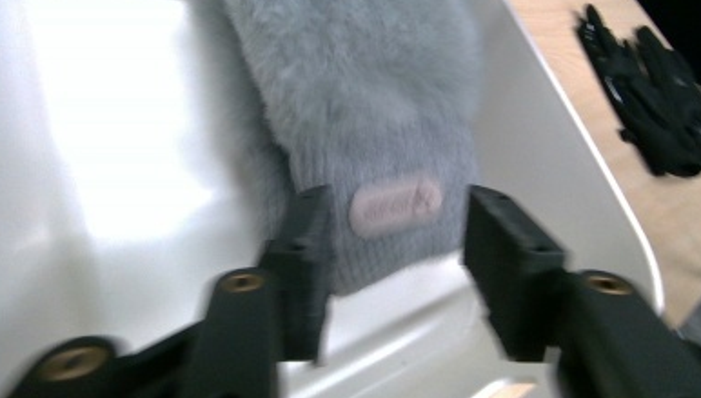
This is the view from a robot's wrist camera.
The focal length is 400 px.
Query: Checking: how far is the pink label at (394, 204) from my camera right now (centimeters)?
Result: ~14.5 cm.
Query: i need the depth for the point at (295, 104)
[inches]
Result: ~5.8 in.
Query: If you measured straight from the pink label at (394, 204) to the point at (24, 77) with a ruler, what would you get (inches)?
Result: ~6.7 in.
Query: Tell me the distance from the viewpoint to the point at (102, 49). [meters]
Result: ~0.196 m.
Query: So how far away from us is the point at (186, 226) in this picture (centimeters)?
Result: ~17.9 cm.
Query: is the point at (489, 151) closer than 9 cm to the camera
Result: No.
